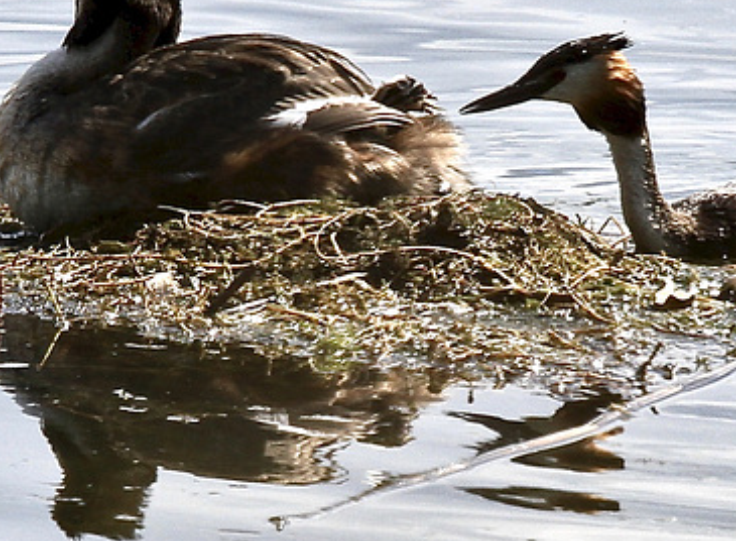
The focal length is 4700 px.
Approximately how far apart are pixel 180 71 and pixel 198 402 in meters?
5.18

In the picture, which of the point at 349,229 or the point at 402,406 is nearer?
the point at 402,406

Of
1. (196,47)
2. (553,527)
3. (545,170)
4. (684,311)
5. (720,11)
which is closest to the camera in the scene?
(553,527)

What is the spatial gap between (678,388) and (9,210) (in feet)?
19.1

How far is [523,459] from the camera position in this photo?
42.8 feet

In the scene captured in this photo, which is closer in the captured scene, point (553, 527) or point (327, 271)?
point (553, 527)

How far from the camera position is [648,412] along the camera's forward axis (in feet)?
46.2

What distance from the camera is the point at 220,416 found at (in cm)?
1381

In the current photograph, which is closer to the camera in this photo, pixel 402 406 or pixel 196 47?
pixel 402 406

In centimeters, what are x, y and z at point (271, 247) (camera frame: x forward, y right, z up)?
(1724, -35, 9)

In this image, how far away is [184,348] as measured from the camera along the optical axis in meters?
15.4

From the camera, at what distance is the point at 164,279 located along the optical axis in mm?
16764

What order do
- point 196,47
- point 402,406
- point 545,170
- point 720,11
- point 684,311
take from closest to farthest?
1. point 402,406
2. point 684,311
3. point 196,47
4. point 545,170
5. point 720,11

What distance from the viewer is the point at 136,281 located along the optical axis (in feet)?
54.7

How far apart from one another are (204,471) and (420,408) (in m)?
1.50

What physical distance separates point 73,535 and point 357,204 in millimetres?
7415

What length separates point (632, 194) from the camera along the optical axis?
63.3 feet

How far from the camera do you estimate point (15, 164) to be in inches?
749

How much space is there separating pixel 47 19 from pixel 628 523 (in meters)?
17.5

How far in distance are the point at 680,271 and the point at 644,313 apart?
1.40 meters

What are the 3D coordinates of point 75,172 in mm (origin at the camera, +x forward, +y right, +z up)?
(18674, -1161, 388)

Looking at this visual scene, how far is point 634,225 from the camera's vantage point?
19.3m

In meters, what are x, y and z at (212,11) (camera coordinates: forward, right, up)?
(29.51, -0.97, 1.63)
